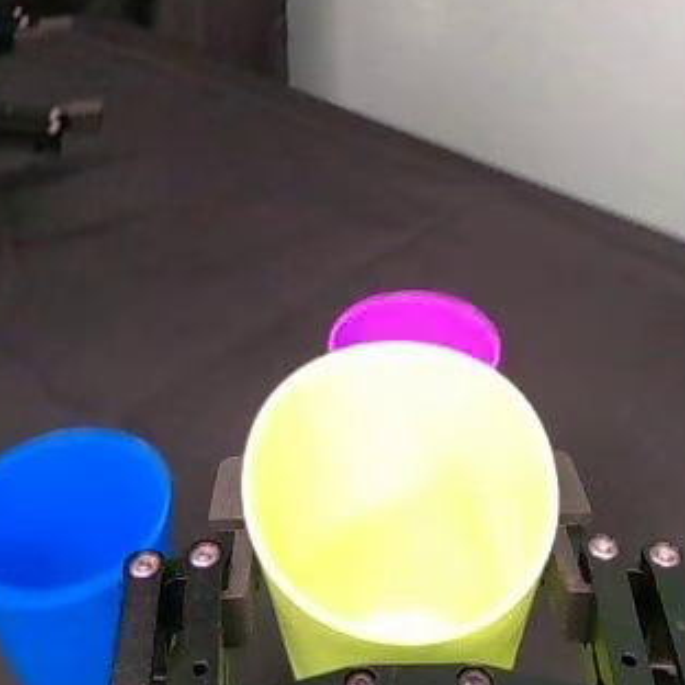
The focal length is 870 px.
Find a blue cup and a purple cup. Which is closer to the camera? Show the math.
Blue cup: pixel (51, 523), depth ≈ 28.8 cm
Purple cup: pixel (435, 319), depth ≈ 35.2 cm
Comparison: 28.8 < 35.2
Answer: blue cup
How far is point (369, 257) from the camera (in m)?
0.525
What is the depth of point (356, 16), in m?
1.060
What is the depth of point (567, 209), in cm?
57.1
